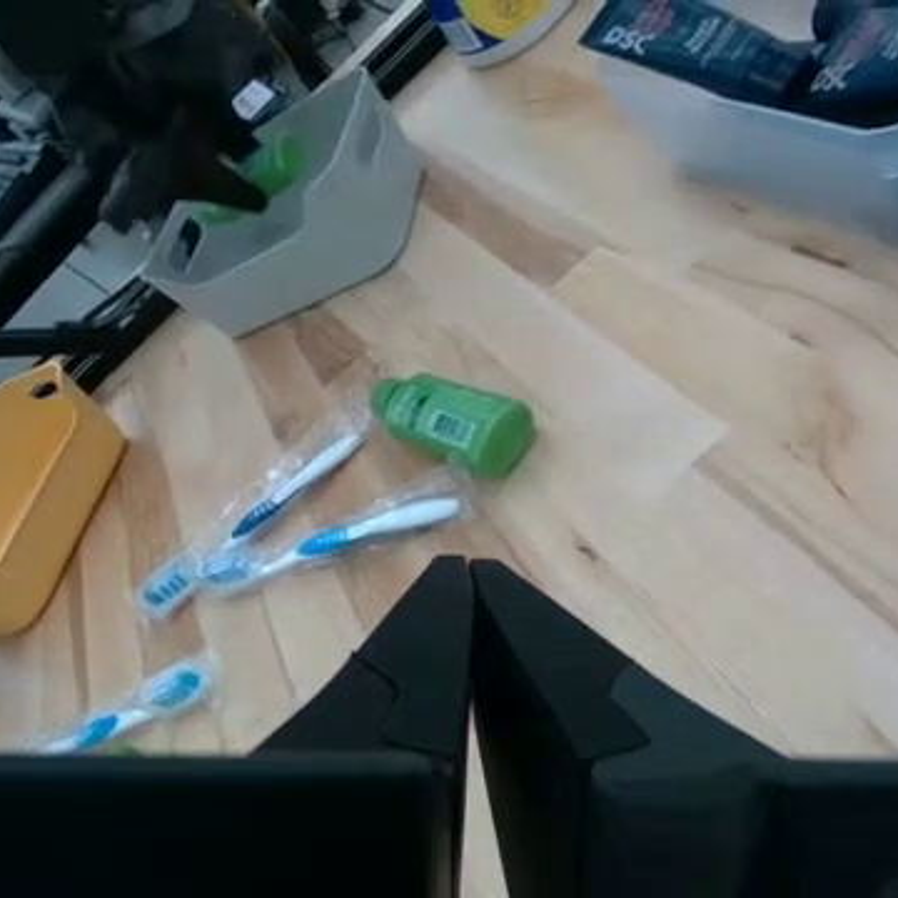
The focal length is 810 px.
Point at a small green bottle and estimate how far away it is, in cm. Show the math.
Pixel: (472, 425)
Endpoints: (441, 457), (462, 385)
Span in the image = sqrt((462 - 441)**2 + (457 - 385)**2) = 75 px
Physical span ~ 3.7 cm
Depth = focal length * physical span / span in the image = 810 * 3.7 / 75 = 40.0 cm
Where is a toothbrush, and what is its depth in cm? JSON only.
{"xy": [178, 687], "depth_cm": 41.0}
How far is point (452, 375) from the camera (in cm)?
43.9
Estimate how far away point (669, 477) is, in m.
0.317
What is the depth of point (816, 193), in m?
0.325
